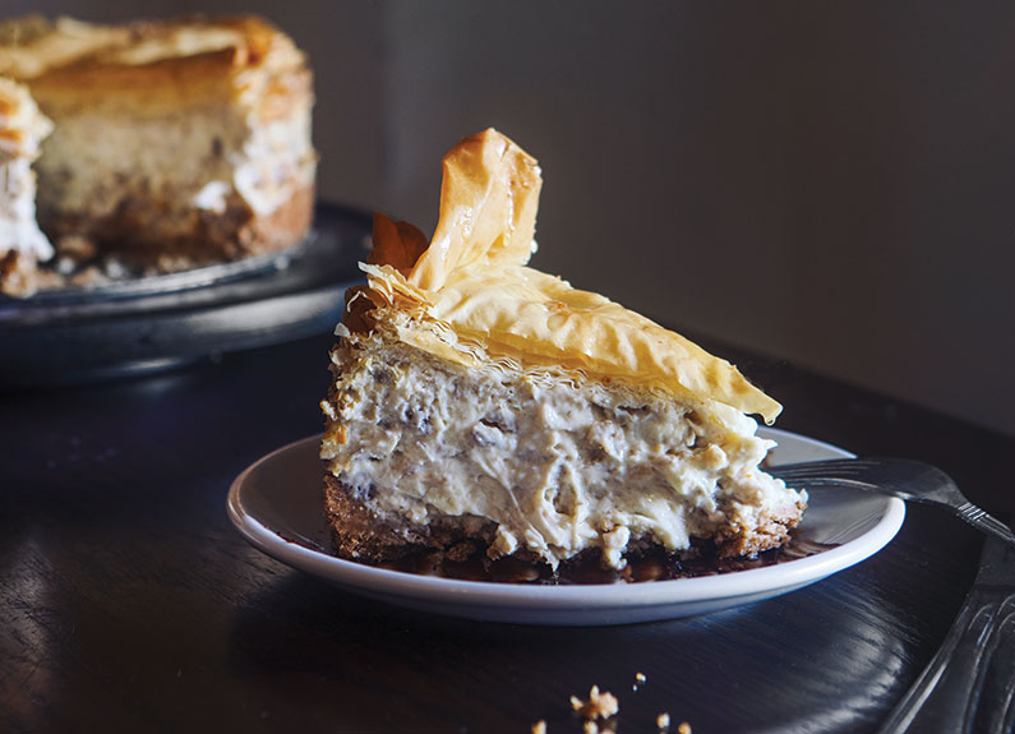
### So how long's the crumbly crust base at (478, 534)?
117 millimeters

### Give the true size of the white ceramic plate at (305, 546) along its longest axis.
149 millimeters

### Estimate the actual length of the creamy cheesecake filling at (540, 455).
121 millimeters

### how long the flaky phyllo topping at (520, 298) in real life
113 millimeters

